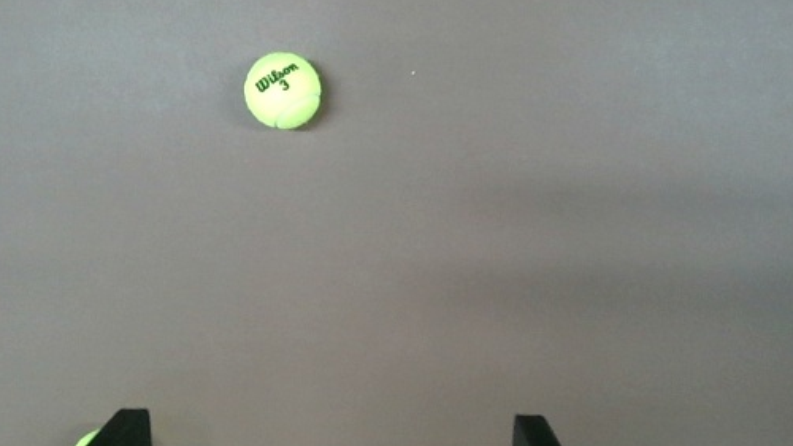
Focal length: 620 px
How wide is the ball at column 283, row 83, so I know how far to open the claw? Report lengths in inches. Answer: 3 in
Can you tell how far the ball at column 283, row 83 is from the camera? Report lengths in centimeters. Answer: 54 cm
